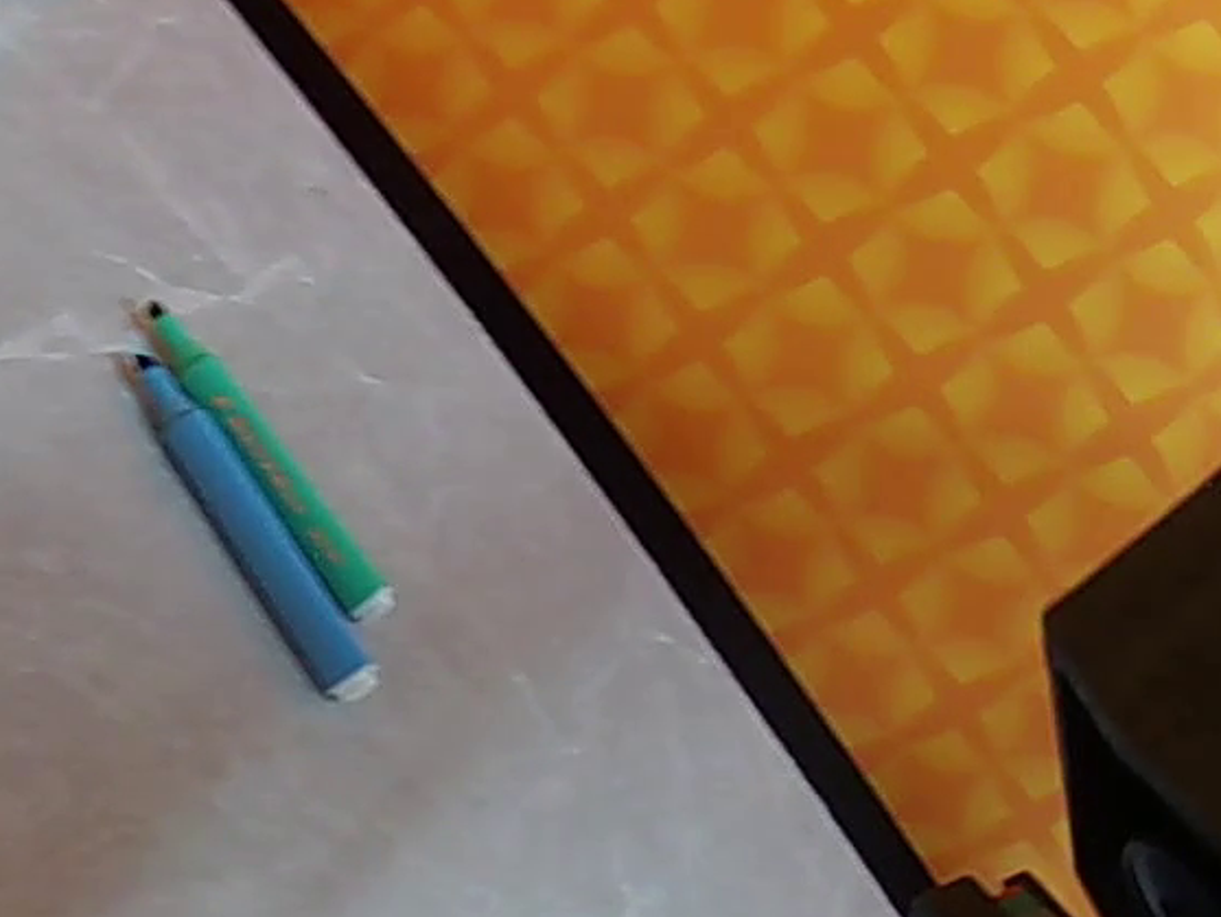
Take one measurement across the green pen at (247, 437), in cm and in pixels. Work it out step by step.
Physical size ~ 12.2 cm
Edges: (149, 305), (378, 614)
Size in the image = sqrt((378 - 149)**2 + (614 - 305)**2) = 385 px
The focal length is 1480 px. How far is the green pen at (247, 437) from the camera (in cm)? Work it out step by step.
Depth = focal length * physical size / size in the image = 1480 * 12.2 / 385 = 46.9 cm
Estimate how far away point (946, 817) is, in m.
0.745
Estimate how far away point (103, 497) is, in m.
0.402
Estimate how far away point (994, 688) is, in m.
0.709
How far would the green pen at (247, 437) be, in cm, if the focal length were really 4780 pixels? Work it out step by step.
Depth = focal length * physical size / size in the image = 4780 * 12.2 / 385 = 151.5 cm
